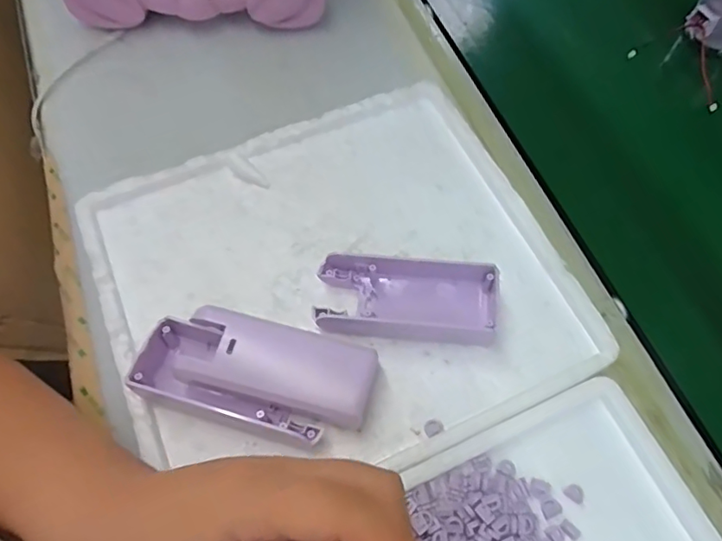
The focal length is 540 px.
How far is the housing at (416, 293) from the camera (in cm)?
32.6
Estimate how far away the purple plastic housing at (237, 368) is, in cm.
30.1
